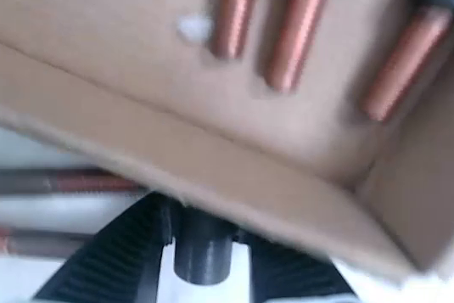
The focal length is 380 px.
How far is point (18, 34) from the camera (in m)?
0.111
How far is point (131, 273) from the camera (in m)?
0.091
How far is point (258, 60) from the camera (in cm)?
11.0
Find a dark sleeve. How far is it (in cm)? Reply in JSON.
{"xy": [204, 264], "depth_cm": 11.9}
